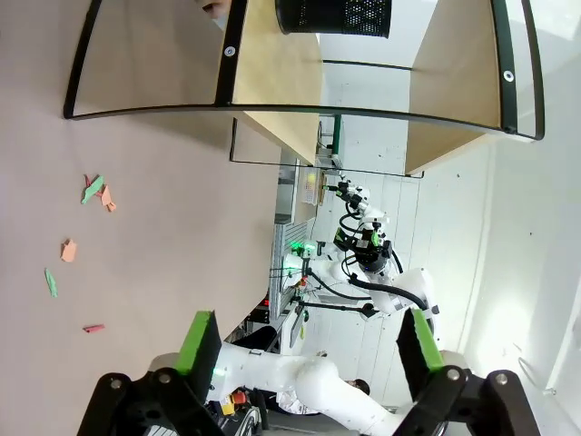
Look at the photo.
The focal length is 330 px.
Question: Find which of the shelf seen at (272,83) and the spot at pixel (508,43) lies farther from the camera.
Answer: the shelf seen at (272,83)

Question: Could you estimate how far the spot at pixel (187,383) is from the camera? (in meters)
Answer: 0.09 meters

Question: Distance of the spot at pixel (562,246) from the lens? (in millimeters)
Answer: 2012 millimeters

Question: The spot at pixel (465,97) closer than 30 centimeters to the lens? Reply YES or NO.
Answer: YES

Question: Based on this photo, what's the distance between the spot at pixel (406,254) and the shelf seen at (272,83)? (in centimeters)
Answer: 362 centimeters

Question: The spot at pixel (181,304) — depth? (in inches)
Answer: 19 inches

